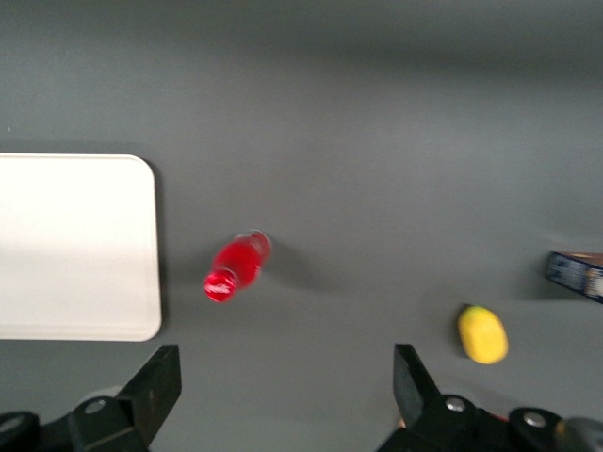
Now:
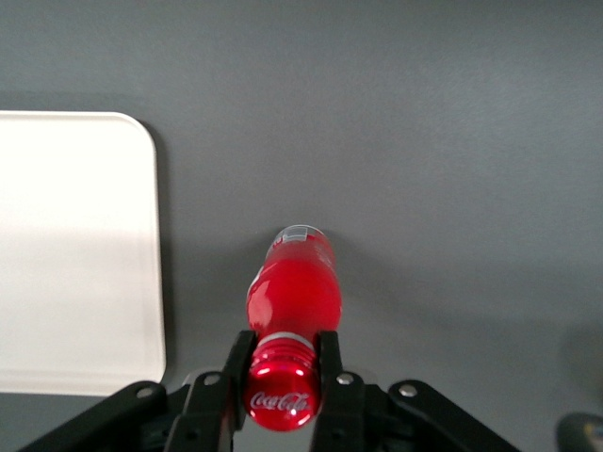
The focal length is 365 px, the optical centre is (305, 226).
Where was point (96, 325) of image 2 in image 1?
[114, 295]
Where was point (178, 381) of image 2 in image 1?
[171, 332]
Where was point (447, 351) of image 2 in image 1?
[348, 306]
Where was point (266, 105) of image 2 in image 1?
[225, 149]
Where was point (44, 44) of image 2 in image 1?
[80, 111]
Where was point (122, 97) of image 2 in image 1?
[131, 144]
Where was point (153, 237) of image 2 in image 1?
[153, 235]
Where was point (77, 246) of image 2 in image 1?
[102, 242]
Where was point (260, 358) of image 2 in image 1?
[210, 281]
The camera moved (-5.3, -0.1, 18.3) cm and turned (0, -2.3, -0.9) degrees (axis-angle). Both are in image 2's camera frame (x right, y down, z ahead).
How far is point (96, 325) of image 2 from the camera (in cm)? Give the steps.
Match in image 1: (114, 295)
Lens distortion: small
Without the rotation = (114, 295) rotated by (0, 2.3, 0.9) degrees = (131, 291)
Parallax in x = 131 − 96 = 35 px
Pixels from centre = 131 − 305 = -174 px
Depth = (focal length × move right − pixels from centre × move ahead) ÷ parallax = (365 × (-5.3) − (-174) × 18.3) ÷ 35 = (-1934.5 − (-3184.2)) ÷ 35 = 1249.7 ÷ 35 = 35.7 cm
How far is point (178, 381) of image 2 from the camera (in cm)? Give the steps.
Match in image 1: (171, 332)
Lens distortion: small
Without the rotation = (171, 332) rotated by (0, 2.3, 0.9) degrees = (186, 329)
Parallax in y = 329 − 381 = -52 px
Pixels from centre = 329 − 226 = 103 px
Depth = (focal length × move down − pixels from centre × move ahead) ÷ parallax = (365 × (-0.1) − 103 × 18.3) ÷ (-52) = (-36.5 − 1884.9) ÷ (-52) = -1921.4 ÷ (-52) = 37.0 cm
